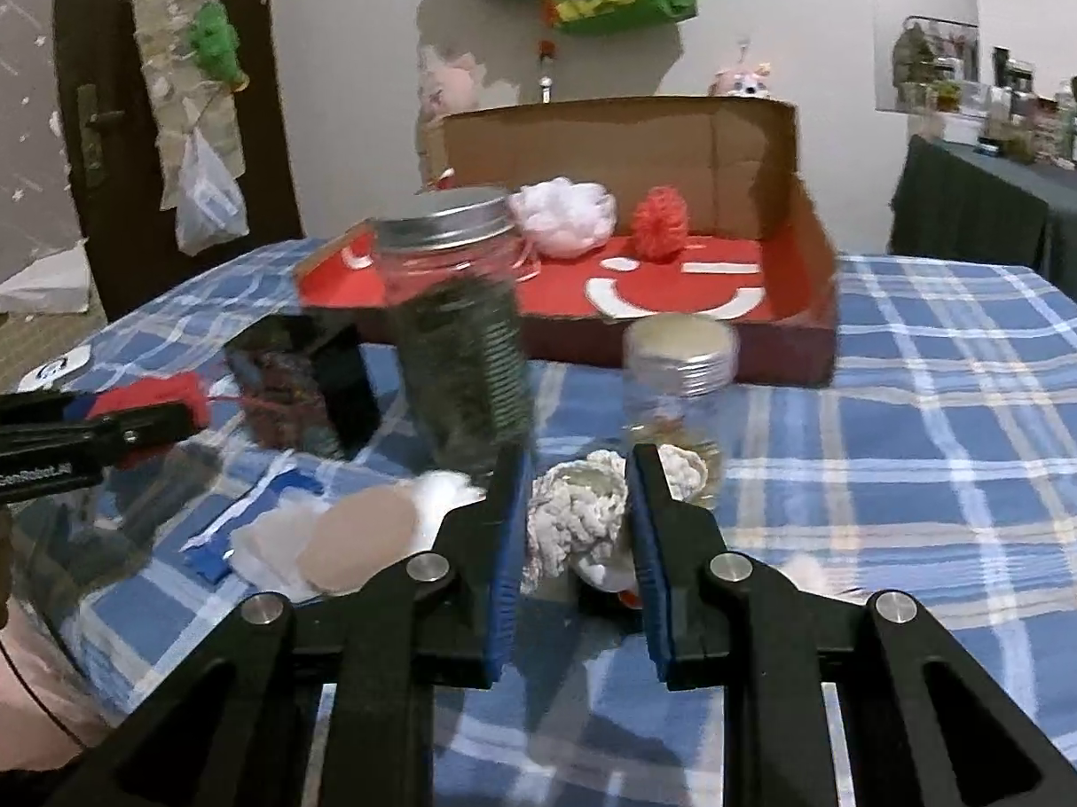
Give me the width of the red fuzzy ball, please. Use a full sentence.
Answer: The physical width of the red fuzzy ball comes out to 0.050 m.
Q: distance between the cardboard box @ (723, 150) and the white fluffy scrap @ (566, 218)? Use a full sentence.
Answer: The Euclidean distance from the cardboard box @ (723, 150) to the white fluffy scrap @ (566, 218) measures 0.164 m.
What's the depth of the white fluffy scrap @ (566, 218) in this frame? Use a full sentence.
Answer: From where the picture was taken, the white fluffy scrap @ (566, 218) is about 0.470 m away.
